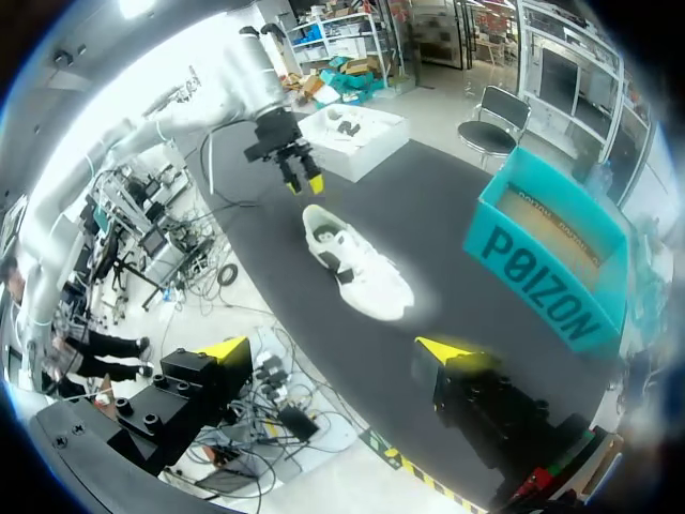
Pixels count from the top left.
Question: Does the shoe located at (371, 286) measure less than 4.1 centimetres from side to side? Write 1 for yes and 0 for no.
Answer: 0

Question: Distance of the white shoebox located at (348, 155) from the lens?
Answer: ~56.4 centimetres

